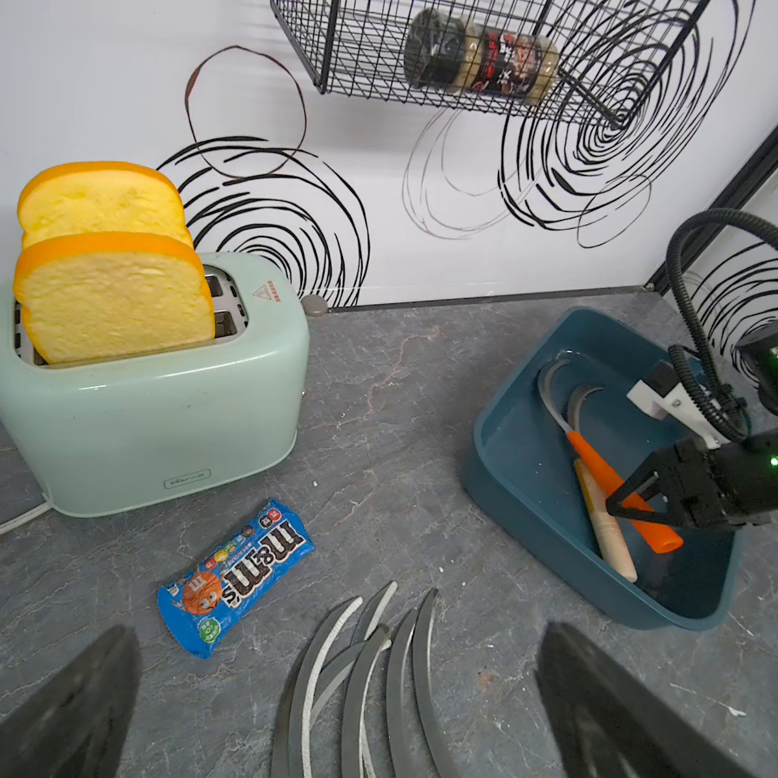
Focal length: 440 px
### Turned upside down by a half turn, would the image show the orange-handled sickle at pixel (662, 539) in its right half?
No

### If you removed whichever of the toaster or the orange-handled sickle is further left in the image, which would remain?
The orange-handled sickle

